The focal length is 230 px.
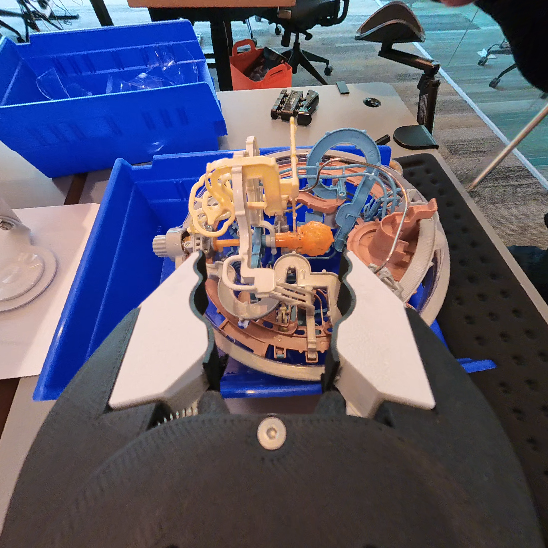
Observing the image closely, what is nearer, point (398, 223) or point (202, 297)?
point (202, 297)

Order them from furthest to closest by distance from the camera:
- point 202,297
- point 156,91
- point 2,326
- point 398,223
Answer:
1. point 156,91
2. point 2,326
3. point 398,223
4. point 202,297

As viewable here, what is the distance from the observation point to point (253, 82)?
1.461 metres

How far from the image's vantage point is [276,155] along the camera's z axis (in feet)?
0.748

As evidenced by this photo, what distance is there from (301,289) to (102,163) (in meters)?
0.398

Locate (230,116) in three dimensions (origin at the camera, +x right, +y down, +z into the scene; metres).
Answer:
(-0.083, -0.300, 0.437)

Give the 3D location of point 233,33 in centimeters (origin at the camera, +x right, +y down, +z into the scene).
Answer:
(-40.8, -244.8, 234.1)

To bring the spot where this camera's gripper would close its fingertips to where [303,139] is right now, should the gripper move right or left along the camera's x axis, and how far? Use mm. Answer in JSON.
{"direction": "right", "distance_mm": 52}

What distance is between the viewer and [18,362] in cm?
23.2

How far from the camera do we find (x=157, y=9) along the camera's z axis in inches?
43.66

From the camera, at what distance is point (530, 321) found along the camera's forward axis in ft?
0.768

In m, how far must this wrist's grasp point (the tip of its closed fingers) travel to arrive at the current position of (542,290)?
0.449

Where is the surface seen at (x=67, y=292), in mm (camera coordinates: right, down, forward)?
(-240, 22, 267)

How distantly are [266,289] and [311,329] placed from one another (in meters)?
0.047

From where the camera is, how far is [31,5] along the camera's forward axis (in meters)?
1.767

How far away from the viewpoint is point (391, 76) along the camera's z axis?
2.052 metres

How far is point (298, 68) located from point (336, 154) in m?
2.545

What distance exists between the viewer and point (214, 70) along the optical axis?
206.6 centimetres

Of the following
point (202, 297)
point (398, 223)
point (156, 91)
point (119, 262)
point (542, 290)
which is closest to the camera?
point (202, 297)

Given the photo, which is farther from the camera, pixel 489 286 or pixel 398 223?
pixel 489 286

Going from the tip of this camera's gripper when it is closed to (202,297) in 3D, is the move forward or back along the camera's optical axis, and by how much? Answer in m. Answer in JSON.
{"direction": "back", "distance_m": 0.048}

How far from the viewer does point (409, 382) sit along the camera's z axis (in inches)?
2.48

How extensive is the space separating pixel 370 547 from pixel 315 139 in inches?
18.50

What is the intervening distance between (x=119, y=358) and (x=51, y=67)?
0.582 m

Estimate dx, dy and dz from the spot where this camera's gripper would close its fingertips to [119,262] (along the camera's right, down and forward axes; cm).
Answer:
(-14.0, 0.5, 5.6)

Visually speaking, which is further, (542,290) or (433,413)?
(542,290)

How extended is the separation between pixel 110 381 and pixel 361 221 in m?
0.188
